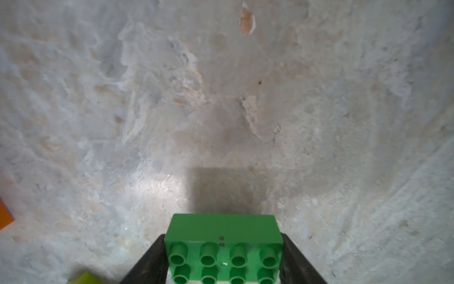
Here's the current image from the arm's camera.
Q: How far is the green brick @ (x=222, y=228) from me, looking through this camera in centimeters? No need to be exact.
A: about 9 centimeters
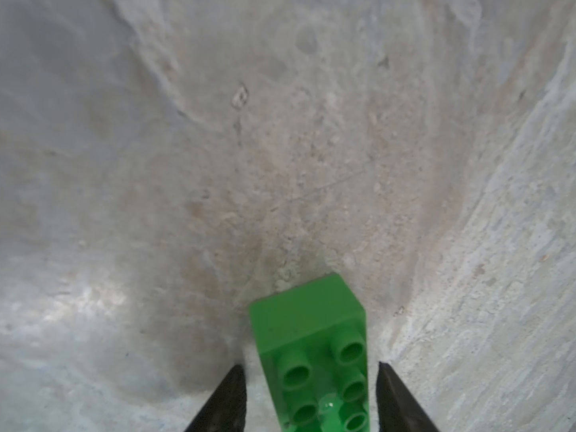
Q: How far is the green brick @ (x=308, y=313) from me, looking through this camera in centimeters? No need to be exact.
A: about 8 centimeters
